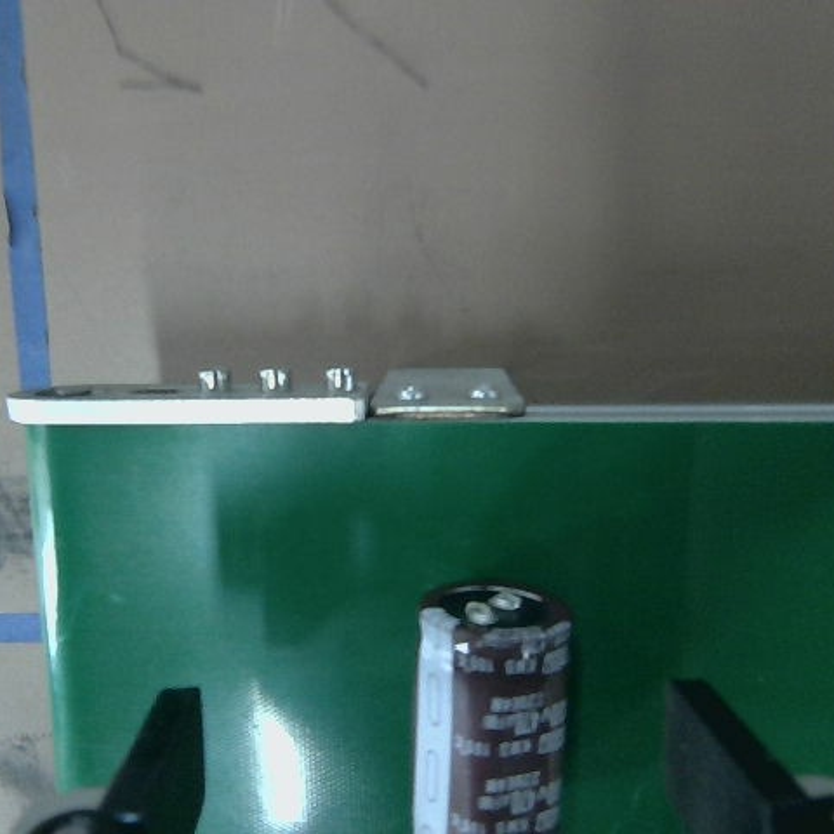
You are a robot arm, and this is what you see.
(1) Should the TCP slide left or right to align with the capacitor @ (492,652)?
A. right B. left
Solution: A
